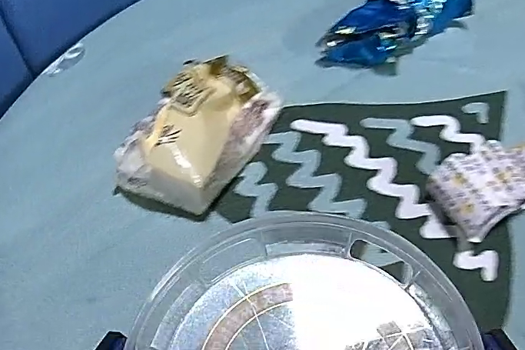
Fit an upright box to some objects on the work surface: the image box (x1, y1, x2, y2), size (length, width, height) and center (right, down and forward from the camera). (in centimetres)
- beige food package: [115, 56, 282, 215]; [7.1, 4.8, 3.4]; [-2.8, -1.9, 20.2] cm

